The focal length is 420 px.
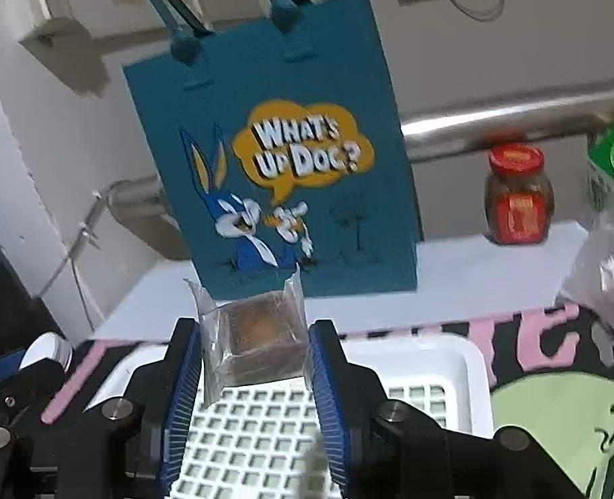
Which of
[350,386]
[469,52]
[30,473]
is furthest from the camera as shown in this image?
[469,52]

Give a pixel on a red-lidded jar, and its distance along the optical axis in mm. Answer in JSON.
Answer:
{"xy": [518, 197], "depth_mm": 395}

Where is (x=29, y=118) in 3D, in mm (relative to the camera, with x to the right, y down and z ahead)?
(-356, -168, 428)

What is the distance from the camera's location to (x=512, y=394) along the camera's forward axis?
269 mm

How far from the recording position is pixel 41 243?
1.594 ft

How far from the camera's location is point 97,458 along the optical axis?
0.190 feet

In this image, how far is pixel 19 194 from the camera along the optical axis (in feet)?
1.476

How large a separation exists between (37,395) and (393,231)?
33.8cm

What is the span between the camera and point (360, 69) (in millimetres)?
340

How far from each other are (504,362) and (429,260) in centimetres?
18.0

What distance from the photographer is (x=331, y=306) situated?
436 mm

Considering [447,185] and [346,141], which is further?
[447,185]

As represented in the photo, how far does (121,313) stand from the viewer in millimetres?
515

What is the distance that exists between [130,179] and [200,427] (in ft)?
1.494

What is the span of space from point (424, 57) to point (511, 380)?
134.2 centimetres

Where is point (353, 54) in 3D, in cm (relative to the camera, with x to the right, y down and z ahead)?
(4.5, -17.0, 33.4)

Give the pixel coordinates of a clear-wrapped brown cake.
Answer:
(259,335)

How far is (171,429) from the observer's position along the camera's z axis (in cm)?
7.2

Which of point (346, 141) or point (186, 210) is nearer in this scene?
point (346, 141)
